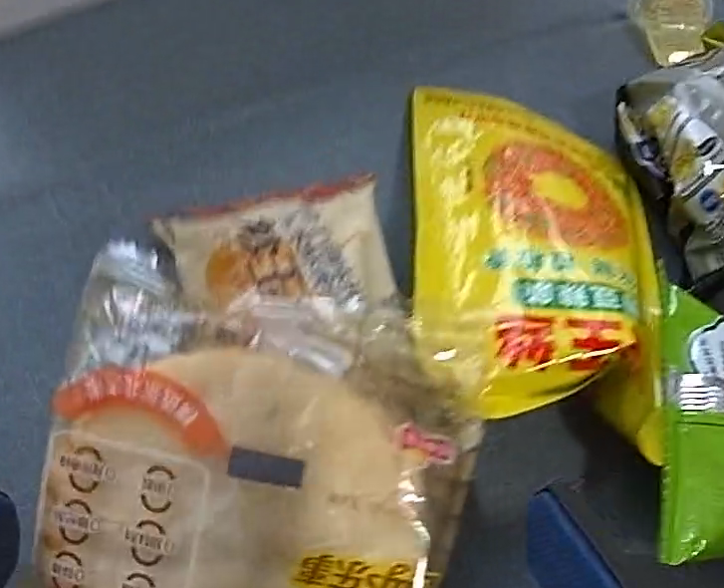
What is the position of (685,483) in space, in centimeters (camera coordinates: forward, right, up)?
(12.9, 8.0, -4.4)

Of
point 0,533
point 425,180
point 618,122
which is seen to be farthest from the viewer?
point 618,122

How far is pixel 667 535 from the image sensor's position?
12.5 centimetres

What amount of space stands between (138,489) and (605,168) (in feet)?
0.58

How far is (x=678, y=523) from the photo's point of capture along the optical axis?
12.5cm

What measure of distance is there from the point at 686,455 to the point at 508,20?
194 mm

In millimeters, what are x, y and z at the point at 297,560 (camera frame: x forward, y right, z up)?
(98, -10, -46)

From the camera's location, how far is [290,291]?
13.4 cm

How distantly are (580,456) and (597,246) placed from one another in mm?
56

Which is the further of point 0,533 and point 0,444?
point 0,444

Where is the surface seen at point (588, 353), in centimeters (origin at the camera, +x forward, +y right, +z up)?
(13.3, 5.2, -1.3)

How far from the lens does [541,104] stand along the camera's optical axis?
219 mm

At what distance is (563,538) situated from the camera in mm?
94

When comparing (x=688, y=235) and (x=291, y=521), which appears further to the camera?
(x=688, y=235)

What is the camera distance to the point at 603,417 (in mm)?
148

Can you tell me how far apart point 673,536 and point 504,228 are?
89mm

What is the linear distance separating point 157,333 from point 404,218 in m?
0.09

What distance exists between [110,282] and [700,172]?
0.559 feet

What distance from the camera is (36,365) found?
129 millimetres

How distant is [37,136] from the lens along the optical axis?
0.16 m

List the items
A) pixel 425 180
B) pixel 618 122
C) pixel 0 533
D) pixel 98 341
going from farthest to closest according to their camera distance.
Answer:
pixel 618 122 → pixel 425 180 → pixel 98 341 → pixel 0 533

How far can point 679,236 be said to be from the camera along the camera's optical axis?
183 millimetres

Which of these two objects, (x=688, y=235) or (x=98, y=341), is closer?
(x=98, y=341)
